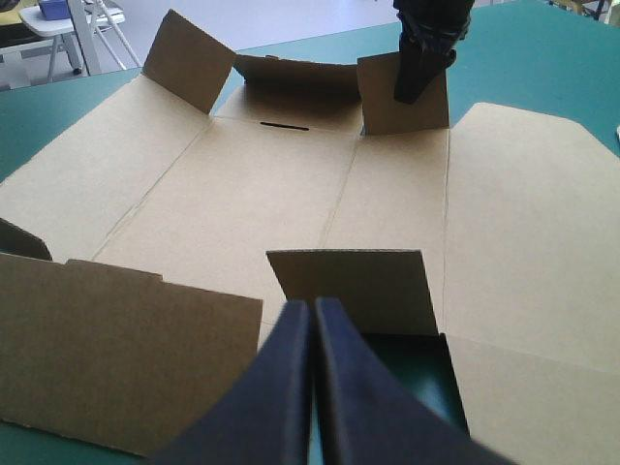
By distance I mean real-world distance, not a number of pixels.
How far does the spot at pixel (585, 115) sit from the spot at pixel (238, 111)? Answer: 42 centimeters.
Of the spot at pixel (98, 193) and the spot at pixel (585, 115), which is a longer way from the camera? Answer: The spot at pixel (585, 115).
Find the depth of the spot at pixel (312, 355). Answer: 10 centimeters.
